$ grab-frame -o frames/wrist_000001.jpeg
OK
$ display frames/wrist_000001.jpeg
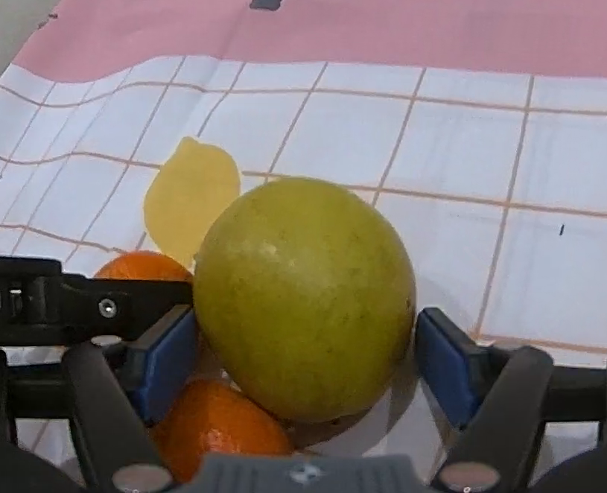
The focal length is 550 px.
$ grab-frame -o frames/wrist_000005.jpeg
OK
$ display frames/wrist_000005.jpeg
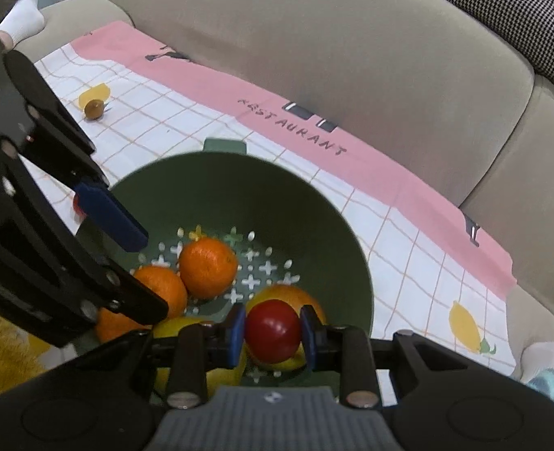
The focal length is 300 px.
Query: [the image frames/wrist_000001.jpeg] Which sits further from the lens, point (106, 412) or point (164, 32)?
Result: point (164, 32)
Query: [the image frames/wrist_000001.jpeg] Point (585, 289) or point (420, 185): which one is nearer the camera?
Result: point (585, 289)
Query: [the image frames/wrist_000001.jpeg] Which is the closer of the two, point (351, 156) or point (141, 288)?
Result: point (141, 288)
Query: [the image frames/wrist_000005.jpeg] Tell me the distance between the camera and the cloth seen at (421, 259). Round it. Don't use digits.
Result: thirty-three centimetres
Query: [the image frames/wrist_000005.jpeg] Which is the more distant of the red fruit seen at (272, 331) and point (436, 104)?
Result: point (436, 104)
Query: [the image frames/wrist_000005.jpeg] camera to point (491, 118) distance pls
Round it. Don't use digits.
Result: thirty-five centimetres
